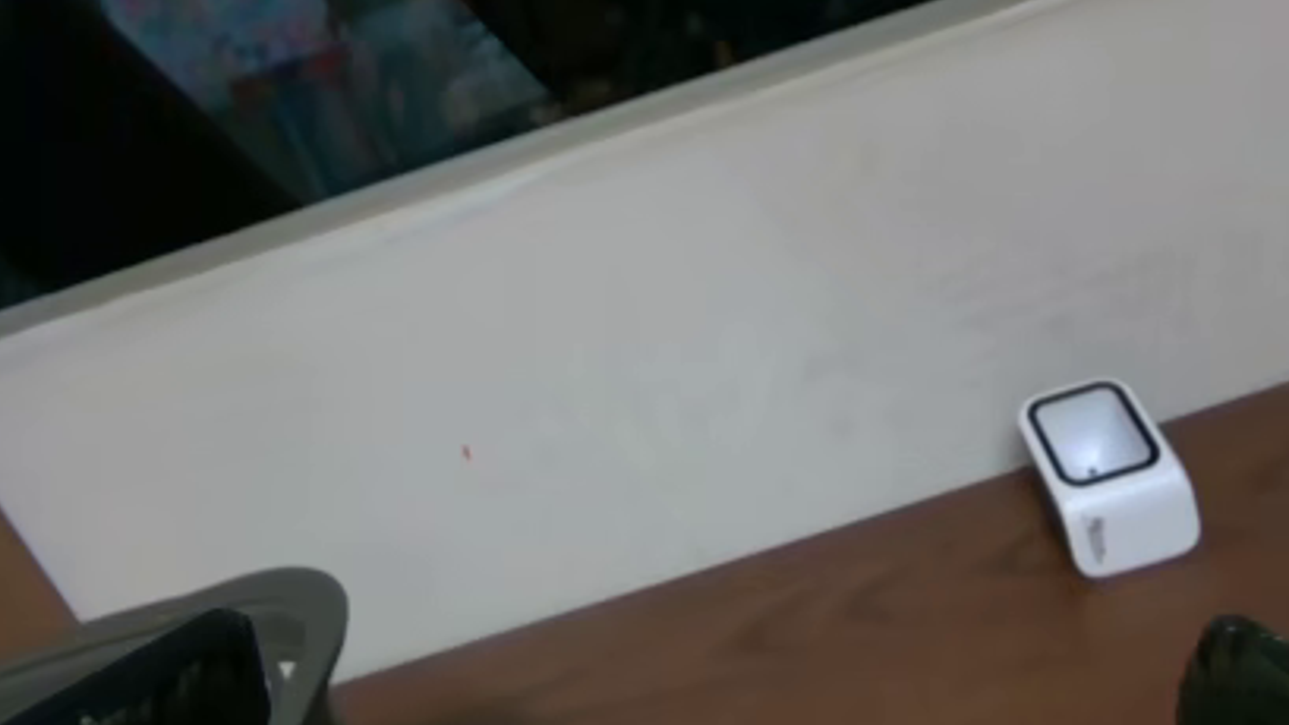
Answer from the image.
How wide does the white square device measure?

8.8cm.

